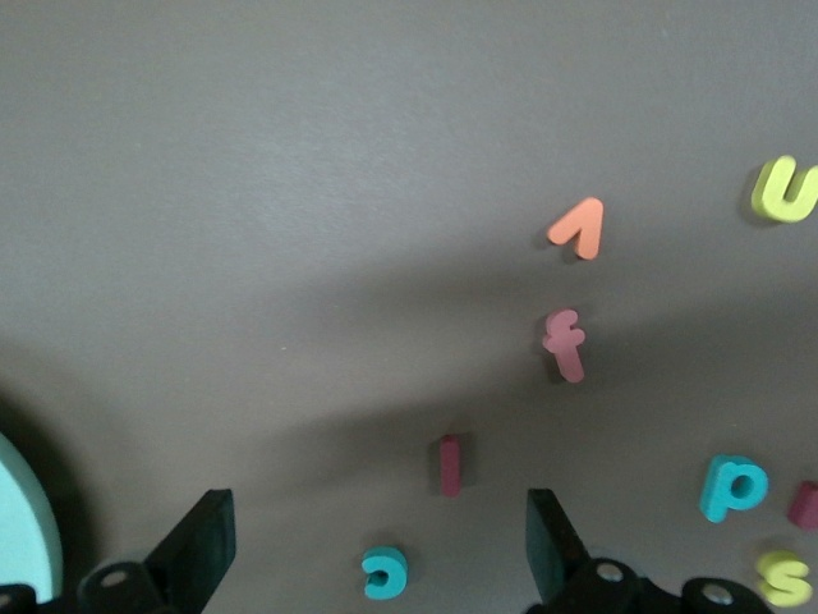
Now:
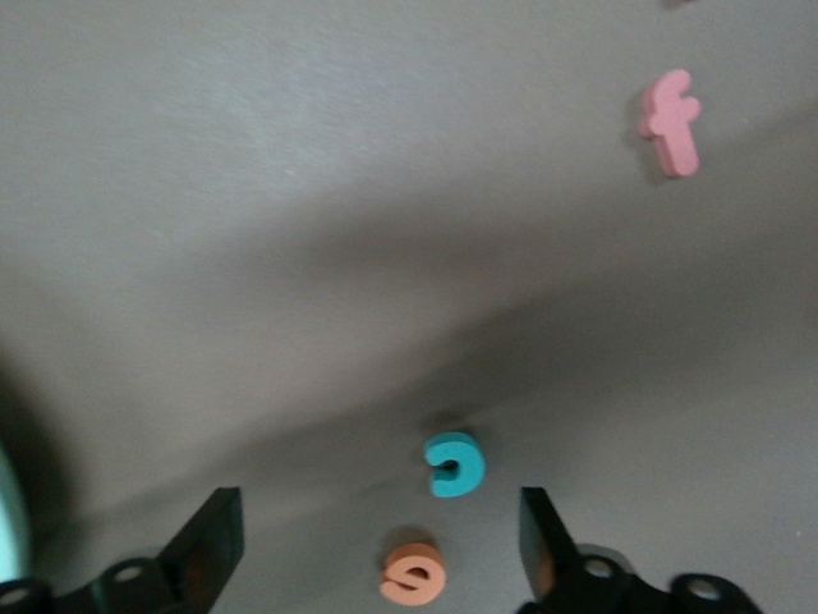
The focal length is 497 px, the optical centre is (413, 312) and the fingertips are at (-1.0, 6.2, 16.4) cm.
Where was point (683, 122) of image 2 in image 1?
[572, 345]
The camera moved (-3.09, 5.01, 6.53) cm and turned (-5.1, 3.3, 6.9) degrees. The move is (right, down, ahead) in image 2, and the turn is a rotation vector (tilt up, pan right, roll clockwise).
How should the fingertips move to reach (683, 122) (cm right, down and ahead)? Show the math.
In image 1: (572, 345)
Lens distortion: small
Corrected for the turn = (572, 345) rotated by (5.1, -3.3, -6.9) degrees = (541, 283)
Shift in y = 283 - 122 = 161 px
Pixels from centre = 283 - 312 = -29 px
Depth = (focal length * move down - pixels from centre * move ahead) / shift = (497 * 5.01 - (-29) * 6.53) / 161 = (2489.97 - (-189.37)) / 161 = 2679.34 / 161 = 16.6 cm
Right of the camera = (x - centre x) * depth / focal length = (683 - 413) * 16.6 / 497 = 9.0 cm
Down from the camera = (y - centre y) * depth / focal length = (122 - 312) * 16.6 / 497 = -6.3 cm
Offset = (right, down, depth) - fingertips = (9.0, -6.3, 16.6) - (-1.0, 6.2, 16.4) = (10.0, -12.5, 0.2) cm
Would closing now pinch that exact spot? no
